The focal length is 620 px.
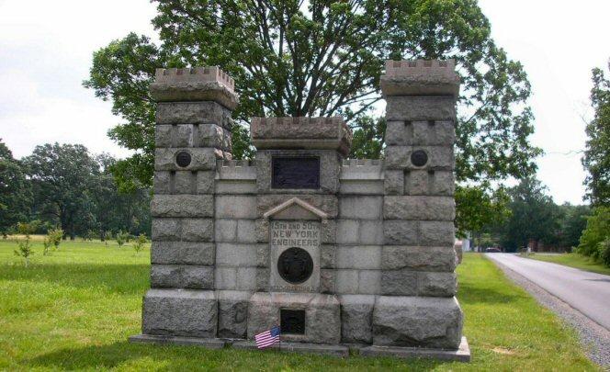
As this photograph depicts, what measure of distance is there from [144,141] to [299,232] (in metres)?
14.0

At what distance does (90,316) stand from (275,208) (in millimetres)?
5281

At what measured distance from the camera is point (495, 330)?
38.7 ft

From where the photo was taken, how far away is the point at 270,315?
9.10 m

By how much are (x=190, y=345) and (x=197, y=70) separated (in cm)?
418

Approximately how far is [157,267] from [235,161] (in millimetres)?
2053

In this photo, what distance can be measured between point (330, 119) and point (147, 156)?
14.6m

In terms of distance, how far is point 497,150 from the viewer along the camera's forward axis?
21781mm

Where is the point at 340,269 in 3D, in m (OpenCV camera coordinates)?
(0.53, 1.25, 9.20)

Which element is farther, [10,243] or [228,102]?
[10,243]

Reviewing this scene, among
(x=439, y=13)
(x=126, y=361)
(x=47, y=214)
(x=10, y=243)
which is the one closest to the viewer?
(x=126, y=361)

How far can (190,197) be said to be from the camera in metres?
9.58

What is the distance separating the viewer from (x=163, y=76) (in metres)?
9.66

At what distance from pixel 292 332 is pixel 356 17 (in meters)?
13.8

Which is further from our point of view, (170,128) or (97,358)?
(170,128)

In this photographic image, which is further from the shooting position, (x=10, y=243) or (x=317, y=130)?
(x=10, y=243)

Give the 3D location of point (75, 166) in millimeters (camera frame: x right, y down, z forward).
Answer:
(-28557, -2404, 76750)

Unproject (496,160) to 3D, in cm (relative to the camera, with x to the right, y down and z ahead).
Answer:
(677, -91, 2177)

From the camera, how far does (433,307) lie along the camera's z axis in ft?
28.7

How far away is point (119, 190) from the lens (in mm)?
23812

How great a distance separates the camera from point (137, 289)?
16828 mm

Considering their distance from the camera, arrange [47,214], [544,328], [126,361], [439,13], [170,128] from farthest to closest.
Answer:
[47,214] > [439,13] > [544,328] > [170,128] > [126,361]

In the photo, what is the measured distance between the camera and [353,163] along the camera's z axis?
9.32m
